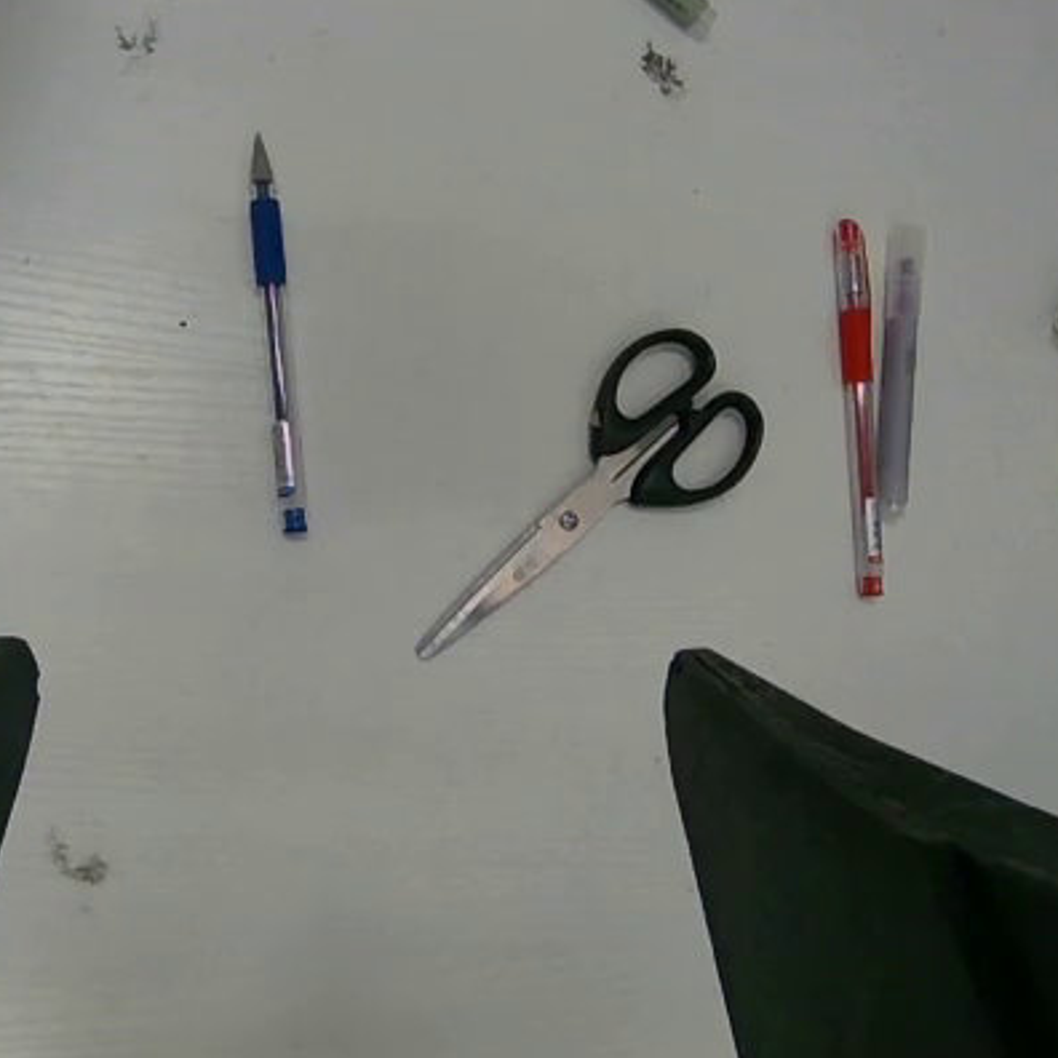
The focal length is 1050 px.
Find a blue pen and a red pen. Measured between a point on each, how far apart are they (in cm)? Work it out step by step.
Blue pen: at (265, 209), depth ~ 34.9 cm
Red pen: at (853, 247), depth ~ 41.1 cm
Difference across the image ~ 22.6 cm
Depth difference = 41.1 - 34.9 = 6.2 cm
Distance = sqrt(difference across the image**2 + depth difference**2) = sqrt(22.6**2 + 6.2**2) = 23.4 cm
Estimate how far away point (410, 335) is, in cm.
36.5
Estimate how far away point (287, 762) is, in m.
0.340
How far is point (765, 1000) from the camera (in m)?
0.109
